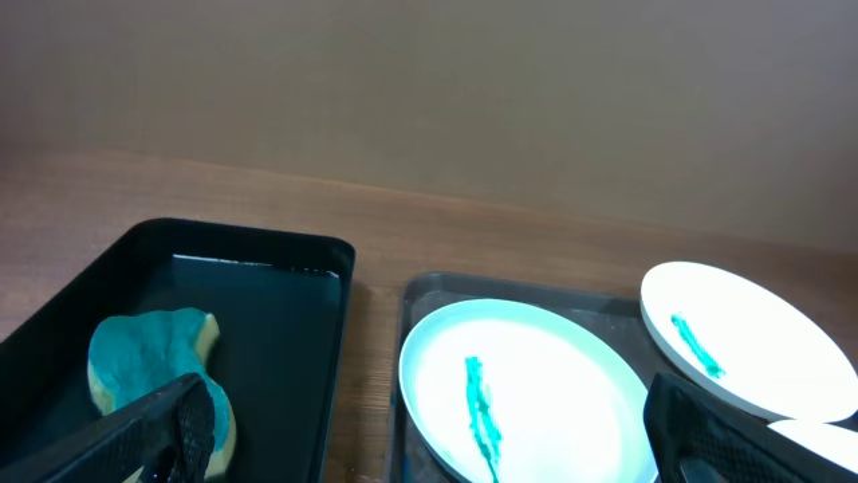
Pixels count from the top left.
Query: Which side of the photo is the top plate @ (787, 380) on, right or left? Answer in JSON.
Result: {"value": "right"}
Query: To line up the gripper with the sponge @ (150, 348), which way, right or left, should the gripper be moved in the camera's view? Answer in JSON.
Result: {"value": "left"}
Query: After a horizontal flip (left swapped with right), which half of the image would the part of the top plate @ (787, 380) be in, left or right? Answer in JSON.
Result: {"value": "left"}
